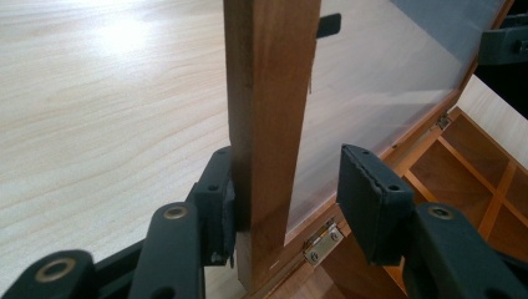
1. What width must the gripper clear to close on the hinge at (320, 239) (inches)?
0.4 in
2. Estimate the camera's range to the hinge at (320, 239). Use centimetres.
11.5 cm
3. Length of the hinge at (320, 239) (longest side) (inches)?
0.8 in
